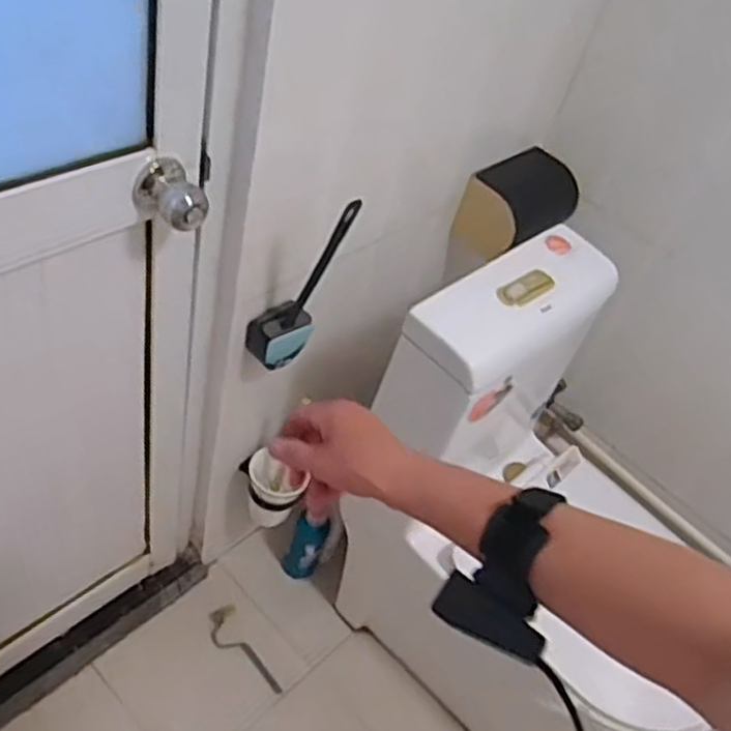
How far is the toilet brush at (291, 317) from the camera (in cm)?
100.7
